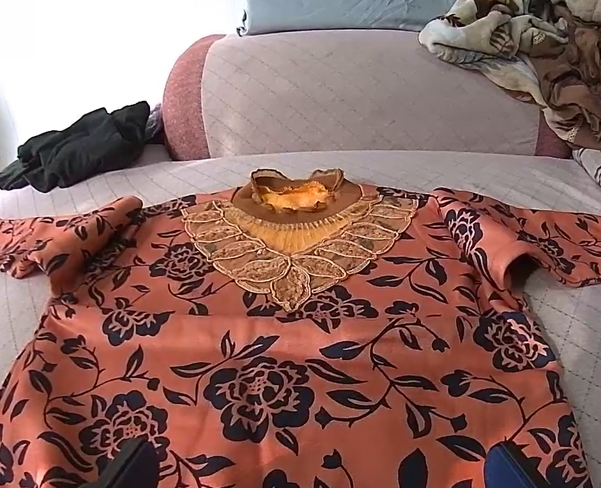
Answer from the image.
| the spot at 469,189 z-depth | 50.3 cm |
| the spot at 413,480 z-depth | 18.5 cm |
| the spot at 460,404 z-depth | 22.8 cm |
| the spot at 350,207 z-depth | 45.1 cm |
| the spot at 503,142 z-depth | 65.1 cm |
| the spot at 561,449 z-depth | 18.6 cm |
